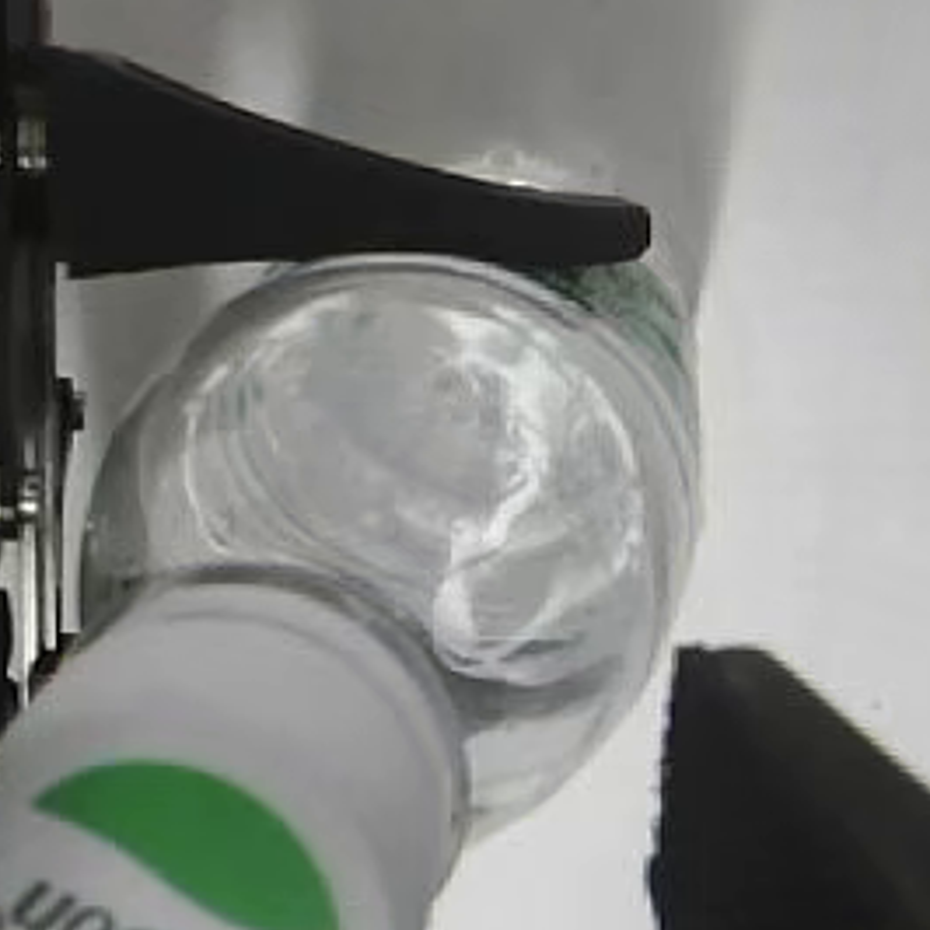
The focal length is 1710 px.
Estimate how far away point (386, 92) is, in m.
0.270
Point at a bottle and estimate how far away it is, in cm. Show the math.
Pixel: (389, 540)
Opposite edges: (84, 563), (580, 765)
Size in pixels = √((580 - 84)² + (765 - 563)²) = 536 px
Actual size ≈ 5.6 cm
Distance from the camera = focal length × actual size / size in pixels = 1710 × 5.6 / 536 = 17.9 cm
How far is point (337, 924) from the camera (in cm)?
11.2
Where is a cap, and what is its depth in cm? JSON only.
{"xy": [208, 837], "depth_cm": 11.2}
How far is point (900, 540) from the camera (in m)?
0.277
